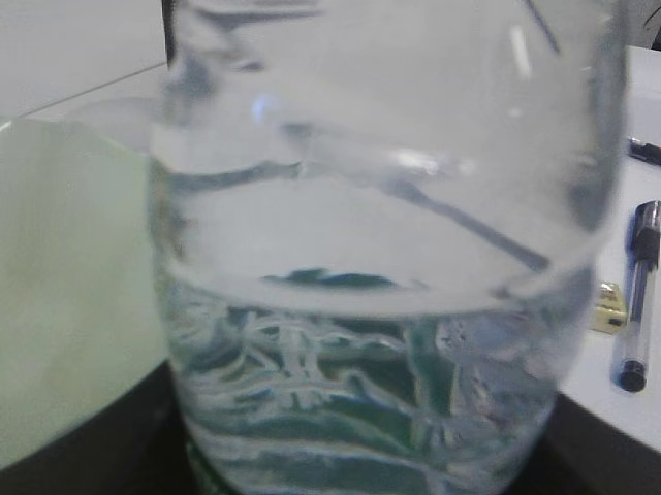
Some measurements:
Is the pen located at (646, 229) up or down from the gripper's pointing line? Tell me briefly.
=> You'd move down.
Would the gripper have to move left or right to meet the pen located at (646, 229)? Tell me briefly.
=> Right, no doubt.
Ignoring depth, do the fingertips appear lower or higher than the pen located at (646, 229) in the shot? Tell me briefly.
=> The fingertips are lower in the shot.
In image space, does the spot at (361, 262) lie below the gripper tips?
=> No.
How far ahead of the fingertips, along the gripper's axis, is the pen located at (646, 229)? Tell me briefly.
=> 0.157 m ahead.
